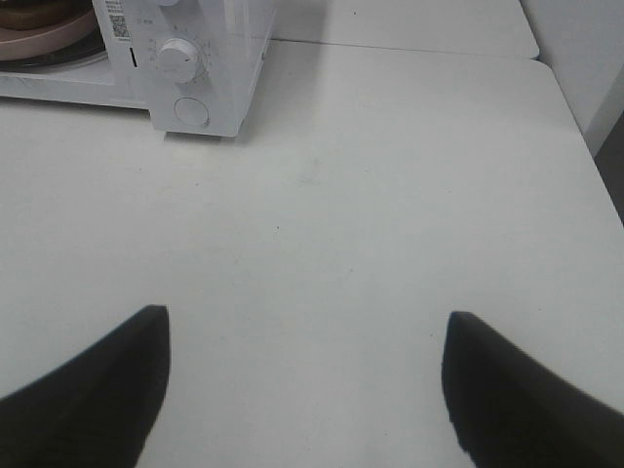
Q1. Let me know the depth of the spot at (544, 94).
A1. About 61.6cm from the camera.

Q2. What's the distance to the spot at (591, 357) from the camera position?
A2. I'd estimate 37.6cm.

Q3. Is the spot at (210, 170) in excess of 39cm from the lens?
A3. yes

